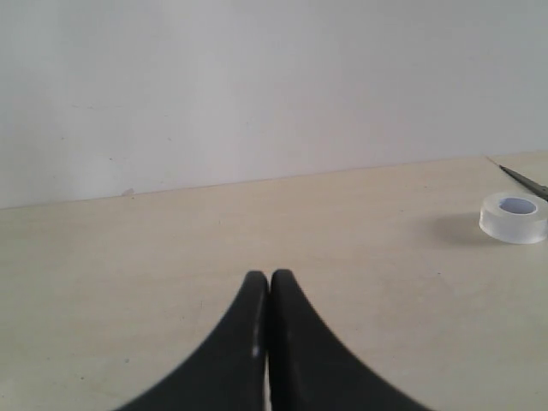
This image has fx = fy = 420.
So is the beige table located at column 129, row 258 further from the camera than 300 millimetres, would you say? yes
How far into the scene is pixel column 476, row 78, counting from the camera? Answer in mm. 621 millimetres
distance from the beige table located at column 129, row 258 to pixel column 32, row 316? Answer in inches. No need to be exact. 5 inches
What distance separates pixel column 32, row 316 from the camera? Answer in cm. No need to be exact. 44 centimetres
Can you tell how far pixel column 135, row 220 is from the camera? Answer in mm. 606 millimetres
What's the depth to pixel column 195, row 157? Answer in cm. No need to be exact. 66 centimetres
